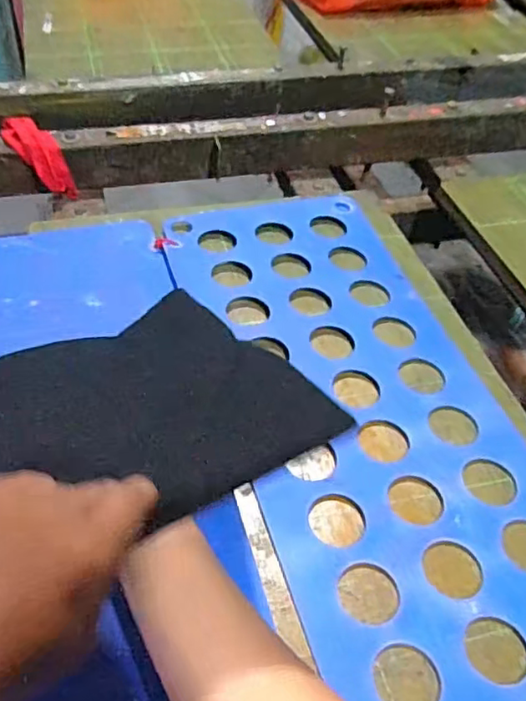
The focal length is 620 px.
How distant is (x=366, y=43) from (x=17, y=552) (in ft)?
3.314

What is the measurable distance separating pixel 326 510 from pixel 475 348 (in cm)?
21.9

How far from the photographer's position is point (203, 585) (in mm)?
318

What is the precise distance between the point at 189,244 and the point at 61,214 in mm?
172

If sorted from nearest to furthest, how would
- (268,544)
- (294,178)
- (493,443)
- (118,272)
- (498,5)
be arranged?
(268,544), (493,443), (118,272), (294,178), (498,5)

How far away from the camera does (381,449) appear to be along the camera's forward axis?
484 mm

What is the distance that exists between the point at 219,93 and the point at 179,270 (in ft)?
1.132

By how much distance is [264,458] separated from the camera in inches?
18.36

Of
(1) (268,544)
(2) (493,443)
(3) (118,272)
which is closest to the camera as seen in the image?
(1) (268,544)

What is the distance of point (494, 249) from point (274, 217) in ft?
0.779

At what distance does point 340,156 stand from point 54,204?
1.172 ft

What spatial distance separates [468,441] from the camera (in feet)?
1.626

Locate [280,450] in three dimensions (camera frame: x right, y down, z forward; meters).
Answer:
(0.013, 0.077, 0.472)

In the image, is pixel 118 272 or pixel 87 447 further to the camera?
pixel 118 272

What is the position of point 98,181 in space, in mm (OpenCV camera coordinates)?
(-193, -199, 718)

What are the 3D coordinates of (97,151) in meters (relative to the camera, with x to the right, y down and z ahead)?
(-0.190, -0.228, 0.700)

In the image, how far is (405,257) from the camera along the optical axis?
0.642 metres

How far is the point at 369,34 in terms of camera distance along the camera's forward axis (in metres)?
1.036

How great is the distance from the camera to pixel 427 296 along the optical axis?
608 millimetres

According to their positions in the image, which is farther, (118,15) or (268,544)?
(118,15)

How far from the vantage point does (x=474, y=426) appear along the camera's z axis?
19.93 inches

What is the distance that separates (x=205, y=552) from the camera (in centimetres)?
33.7
